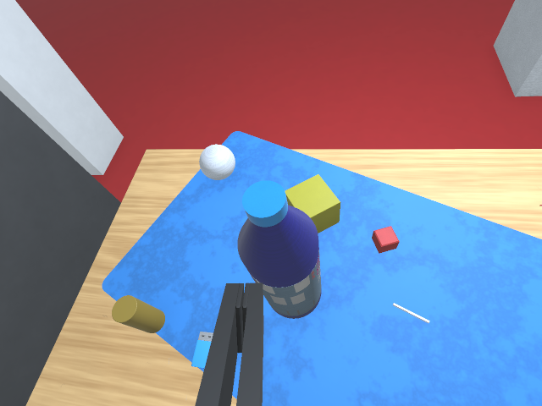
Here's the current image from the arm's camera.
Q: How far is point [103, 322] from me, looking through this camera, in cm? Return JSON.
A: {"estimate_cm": 39.6}
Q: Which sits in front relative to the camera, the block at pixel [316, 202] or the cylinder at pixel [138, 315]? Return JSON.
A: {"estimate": "cylinder"}
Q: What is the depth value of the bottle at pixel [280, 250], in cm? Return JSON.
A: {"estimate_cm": 22.2}
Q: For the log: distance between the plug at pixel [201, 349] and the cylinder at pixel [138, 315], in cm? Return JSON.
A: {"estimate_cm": 8.3}
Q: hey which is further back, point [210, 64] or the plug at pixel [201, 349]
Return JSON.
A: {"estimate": "point [210, 64]"}
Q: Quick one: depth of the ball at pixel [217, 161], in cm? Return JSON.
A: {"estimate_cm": 45.0}
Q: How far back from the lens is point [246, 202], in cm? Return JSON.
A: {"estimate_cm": 20.1}
